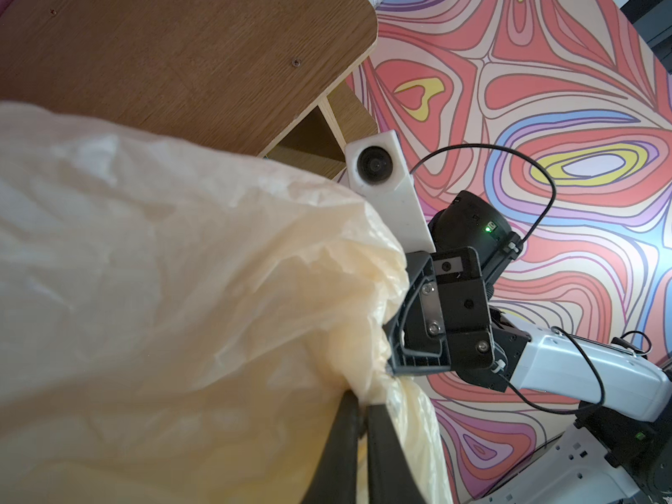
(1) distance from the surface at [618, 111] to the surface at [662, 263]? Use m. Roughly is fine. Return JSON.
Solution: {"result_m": 0.32}
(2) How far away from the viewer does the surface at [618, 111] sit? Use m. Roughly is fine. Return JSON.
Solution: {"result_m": 0.54}
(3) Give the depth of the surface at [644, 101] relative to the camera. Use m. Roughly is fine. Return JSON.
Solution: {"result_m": 0.53}
